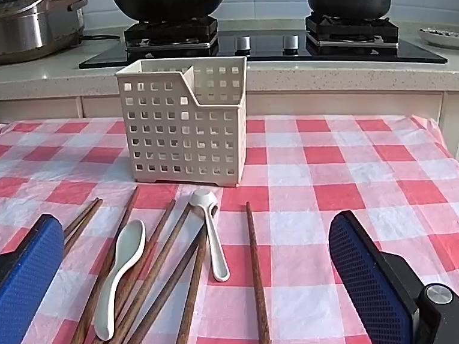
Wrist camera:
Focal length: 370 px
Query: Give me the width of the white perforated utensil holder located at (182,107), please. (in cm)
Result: Maybe 14.7 cm.
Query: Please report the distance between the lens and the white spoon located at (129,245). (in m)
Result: Roughly 0.340 m.
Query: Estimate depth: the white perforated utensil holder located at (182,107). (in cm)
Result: The depth is 42.8 cm.
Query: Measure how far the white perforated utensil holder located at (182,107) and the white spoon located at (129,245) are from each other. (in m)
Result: That's roughly 0.169 m.
